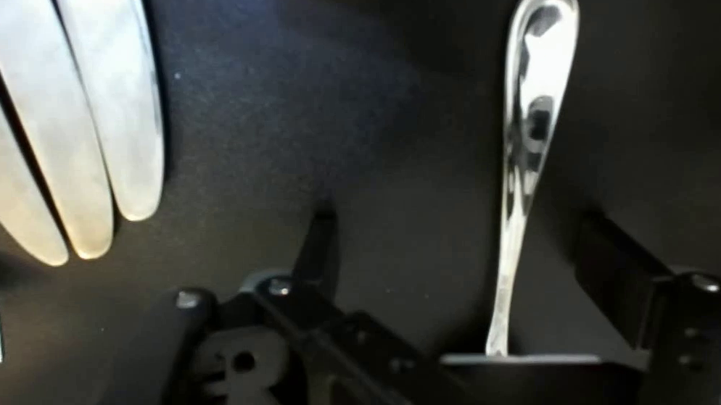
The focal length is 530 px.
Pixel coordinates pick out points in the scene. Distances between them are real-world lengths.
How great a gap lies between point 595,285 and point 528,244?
0.022m

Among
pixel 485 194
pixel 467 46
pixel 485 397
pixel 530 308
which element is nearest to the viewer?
pixel 485 397

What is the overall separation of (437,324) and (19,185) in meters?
0.131

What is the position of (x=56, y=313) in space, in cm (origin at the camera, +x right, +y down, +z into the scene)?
(-9.8, 3.6, 17.3)

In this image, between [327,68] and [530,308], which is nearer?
[327,68]

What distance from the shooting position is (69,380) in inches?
7.38

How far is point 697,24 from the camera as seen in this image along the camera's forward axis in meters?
0.132

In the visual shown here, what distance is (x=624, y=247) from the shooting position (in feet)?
0.456

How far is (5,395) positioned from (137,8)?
151 millimetres

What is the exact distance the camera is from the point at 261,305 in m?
0.114

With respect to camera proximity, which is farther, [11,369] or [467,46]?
[11,369]

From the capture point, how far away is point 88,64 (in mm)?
130

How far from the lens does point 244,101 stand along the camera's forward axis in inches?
5.50

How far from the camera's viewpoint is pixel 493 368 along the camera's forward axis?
0.314ft

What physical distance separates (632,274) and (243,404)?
0.139 meters

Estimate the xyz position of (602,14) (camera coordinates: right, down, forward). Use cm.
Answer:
(6.0, -4.6, 13.1)

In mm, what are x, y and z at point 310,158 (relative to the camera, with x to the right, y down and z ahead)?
(-14, -12, 148)

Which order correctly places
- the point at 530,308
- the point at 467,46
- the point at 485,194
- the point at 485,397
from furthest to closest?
1. the point at 530,308
2. the point at 485,194
3. the point at 467,46
4. the point at 485,397

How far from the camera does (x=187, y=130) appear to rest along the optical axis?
14.3 cm

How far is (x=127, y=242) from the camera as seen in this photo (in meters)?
0.160

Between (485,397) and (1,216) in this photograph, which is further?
(1,216)

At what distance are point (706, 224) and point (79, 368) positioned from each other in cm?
20.9

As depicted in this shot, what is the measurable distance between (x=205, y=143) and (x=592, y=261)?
0.379ft
